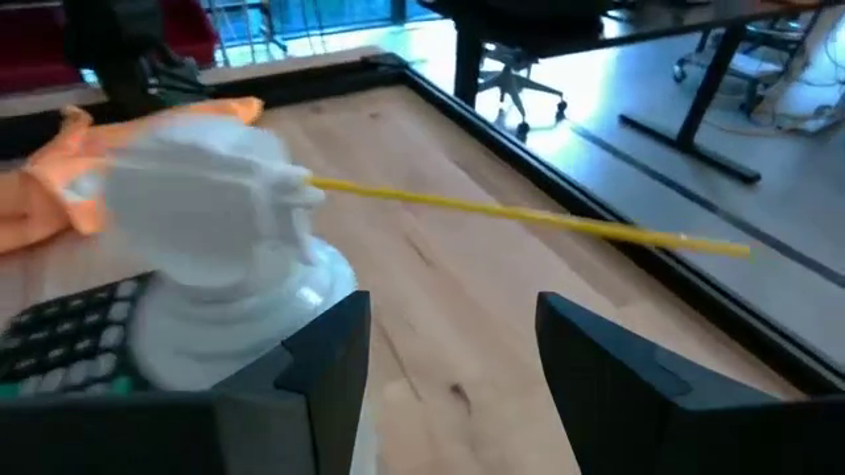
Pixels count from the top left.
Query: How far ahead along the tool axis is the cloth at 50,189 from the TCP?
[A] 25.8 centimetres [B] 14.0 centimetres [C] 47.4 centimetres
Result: A
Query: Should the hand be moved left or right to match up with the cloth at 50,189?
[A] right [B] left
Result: B
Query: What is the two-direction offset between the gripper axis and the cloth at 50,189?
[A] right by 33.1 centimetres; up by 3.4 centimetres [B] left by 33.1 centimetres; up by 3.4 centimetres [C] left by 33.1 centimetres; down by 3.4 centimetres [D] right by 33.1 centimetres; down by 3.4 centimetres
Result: C
